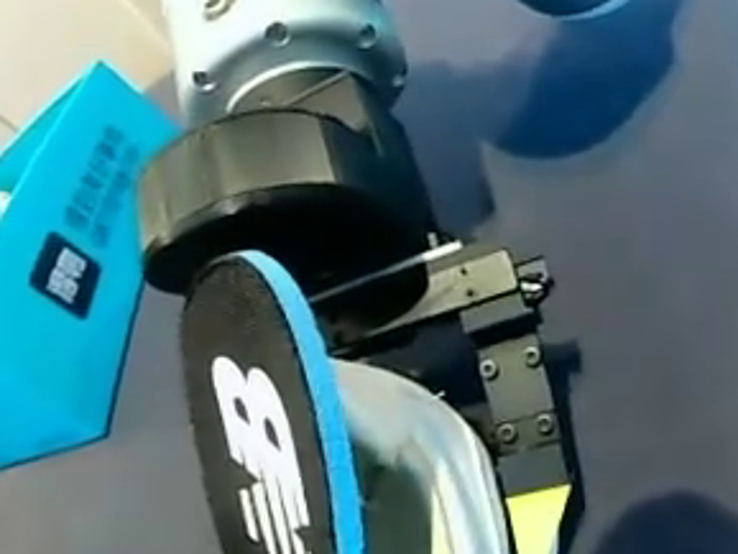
Q1. The black insole at (266, 483) is how far from the camera? Roughly is fine. Reply in plain English.
A1. Around 110 millimetres.

Q2. Tell me the distance from the viewpoint to pixel (683, 542). Roughly is fine. Reply in plain English.
A2. Looks like 153 millimetres.

Q3. Give the depth of the shoe at (422, 483) relative to the camera. Roughly is fine. Reply in plain English.
A3. Approximately 127 millimetres.

